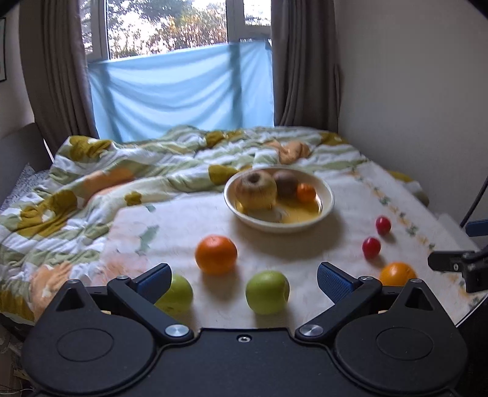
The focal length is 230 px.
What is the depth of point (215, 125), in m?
1.517
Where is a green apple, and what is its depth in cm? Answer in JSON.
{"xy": [268, 288], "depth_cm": 23.1}
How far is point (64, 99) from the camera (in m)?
0.956
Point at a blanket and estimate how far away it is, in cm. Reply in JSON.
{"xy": [53, 233], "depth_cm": 63.5}
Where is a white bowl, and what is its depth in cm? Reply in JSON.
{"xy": [322, 189], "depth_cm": 41.3}
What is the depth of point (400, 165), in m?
0.915
